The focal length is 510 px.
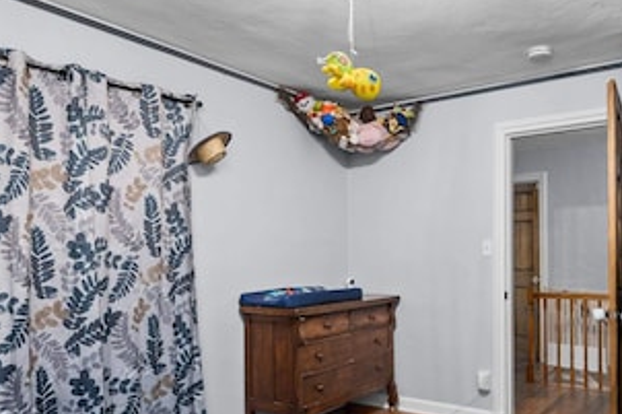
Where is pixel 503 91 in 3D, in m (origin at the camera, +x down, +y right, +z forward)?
(-0.78, 1.32, 3.31)

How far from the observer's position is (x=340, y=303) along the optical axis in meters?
3.26

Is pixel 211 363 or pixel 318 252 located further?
pixel 318 252

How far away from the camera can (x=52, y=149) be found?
256cm

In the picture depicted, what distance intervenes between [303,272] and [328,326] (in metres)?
0.62

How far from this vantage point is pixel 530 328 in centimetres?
460

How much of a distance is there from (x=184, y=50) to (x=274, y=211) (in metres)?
1.10

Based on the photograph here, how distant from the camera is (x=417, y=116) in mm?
3707

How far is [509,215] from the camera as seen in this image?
3260mm

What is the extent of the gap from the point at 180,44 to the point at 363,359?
7.25ft

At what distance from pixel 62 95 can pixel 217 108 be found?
87 centimetres

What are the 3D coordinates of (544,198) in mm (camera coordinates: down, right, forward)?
(-87, 2468, 4956)

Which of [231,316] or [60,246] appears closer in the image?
[60,246]

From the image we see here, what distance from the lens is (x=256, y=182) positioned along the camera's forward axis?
11.3 feet

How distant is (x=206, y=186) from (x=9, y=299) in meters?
1.16

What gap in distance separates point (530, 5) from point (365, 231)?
7.04 feet

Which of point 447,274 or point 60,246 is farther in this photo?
point 447,274

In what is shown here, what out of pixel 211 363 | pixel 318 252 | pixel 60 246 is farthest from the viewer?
pixel 318 252

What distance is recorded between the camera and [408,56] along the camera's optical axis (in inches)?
117

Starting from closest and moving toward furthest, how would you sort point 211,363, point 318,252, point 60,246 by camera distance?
1. point 60,246
2. point 211,363
3. point 318,252

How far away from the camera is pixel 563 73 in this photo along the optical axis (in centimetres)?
303

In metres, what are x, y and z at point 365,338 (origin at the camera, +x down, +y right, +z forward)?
(0.91, 0.40, 3.41)

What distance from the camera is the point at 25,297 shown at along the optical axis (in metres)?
2.40
